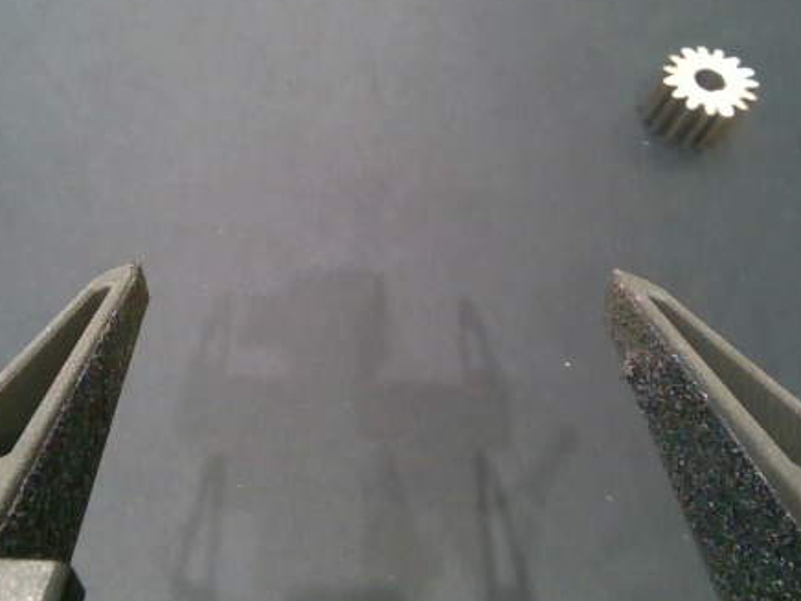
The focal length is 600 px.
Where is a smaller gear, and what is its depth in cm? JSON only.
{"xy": [702, 94], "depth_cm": 27.4}
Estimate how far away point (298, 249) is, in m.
0.273
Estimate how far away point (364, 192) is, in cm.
28.4
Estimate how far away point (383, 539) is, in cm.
22.2
